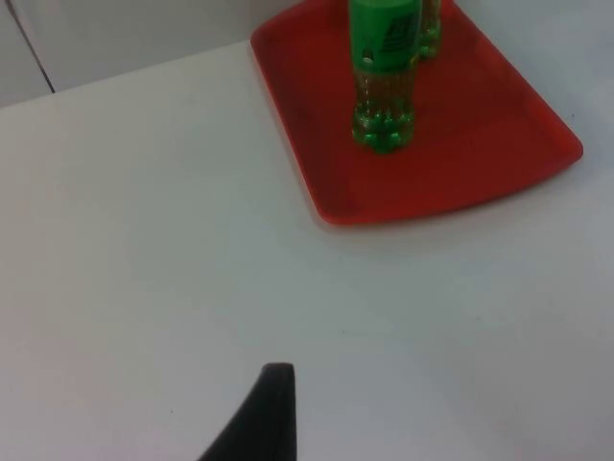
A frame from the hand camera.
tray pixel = (x=460, y=162)
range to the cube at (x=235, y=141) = cube not found
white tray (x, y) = not in the image
